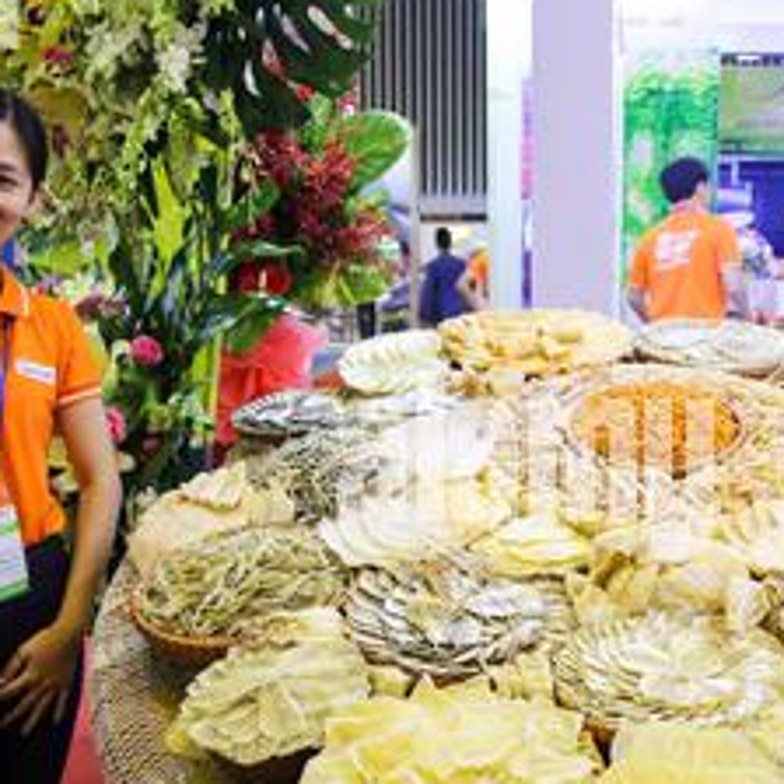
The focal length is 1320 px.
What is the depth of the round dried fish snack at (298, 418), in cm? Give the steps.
Endpoints: (232, 425), (346, 403)
Real size ≈ 21.4 cm
Size in pixels = √((346 − 232)² + (425 − 403)²) = 116 px
Distance = focal length × real size / size in pixels = 1320 × 21.4 / 116 = 243.5 cm
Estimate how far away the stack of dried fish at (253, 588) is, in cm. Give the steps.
Endpoints: (141, 616), (331, 554)
Real size ≈ 27.2 cm
Size in pixels = √((331 − 141)² + (616 − 554)²) = 200 px
Distance = focal length × real size / size in pixels = 1320 × 27.2 / 200 = 179.5 cm
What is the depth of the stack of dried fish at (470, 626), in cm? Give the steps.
Endpoints: (347, 585), (564, 629)
Real size ≈ 27.7 cm
Size in pixels = √((564 − 347)² + (629 − 585)²) = 221 px
Distance = focal length × real size / size in pixels = 1320 × 27.7 / 221 = 165.4 cm
